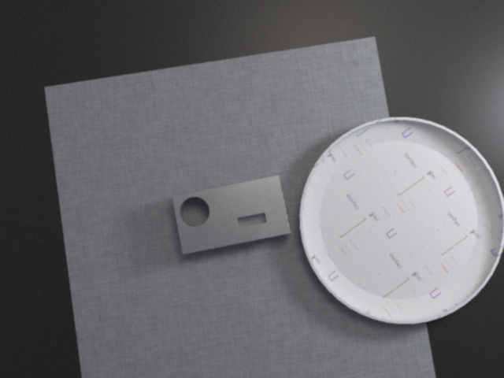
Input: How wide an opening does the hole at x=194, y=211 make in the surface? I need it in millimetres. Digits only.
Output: 35
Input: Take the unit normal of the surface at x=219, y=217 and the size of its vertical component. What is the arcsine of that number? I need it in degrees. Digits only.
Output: 90
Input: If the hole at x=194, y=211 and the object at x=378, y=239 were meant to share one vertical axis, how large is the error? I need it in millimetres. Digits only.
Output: 248
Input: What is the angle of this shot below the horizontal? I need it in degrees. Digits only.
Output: 86
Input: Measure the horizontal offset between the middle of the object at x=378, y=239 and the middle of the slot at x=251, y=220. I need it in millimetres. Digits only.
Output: 180
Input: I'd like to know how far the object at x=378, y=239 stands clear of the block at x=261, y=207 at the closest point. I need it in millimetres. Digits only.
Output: 13
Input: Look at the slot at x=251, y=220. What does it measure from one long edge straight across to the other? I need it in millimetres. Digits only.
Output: 12
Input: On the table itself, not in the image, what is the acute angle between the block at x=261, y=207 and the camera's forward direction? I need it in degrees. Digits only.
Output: 78
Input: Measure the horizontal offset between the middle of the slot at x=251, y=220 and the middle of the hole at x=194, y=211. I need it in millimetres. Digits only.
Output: 68
